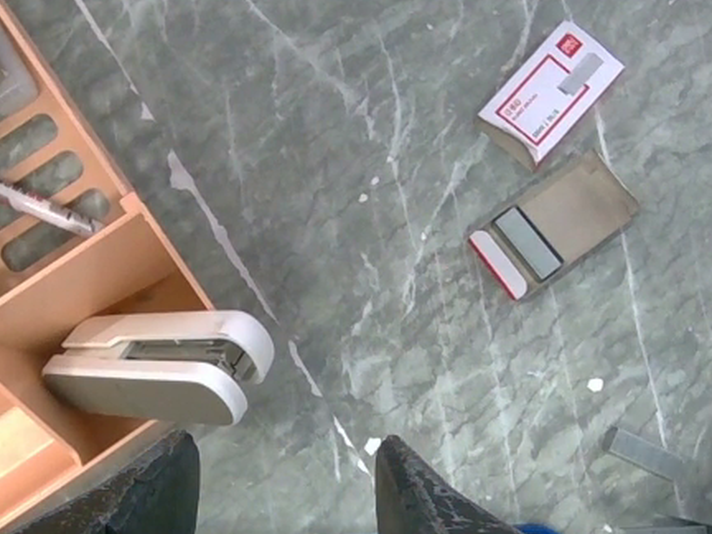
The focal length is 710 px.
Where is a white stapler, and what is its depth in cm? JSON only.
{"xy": [144, 365], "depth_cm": 27.6}
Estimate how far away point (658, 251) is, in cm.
35.1
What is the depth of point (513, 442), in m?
0.341
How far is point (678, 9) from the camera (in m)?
0.365
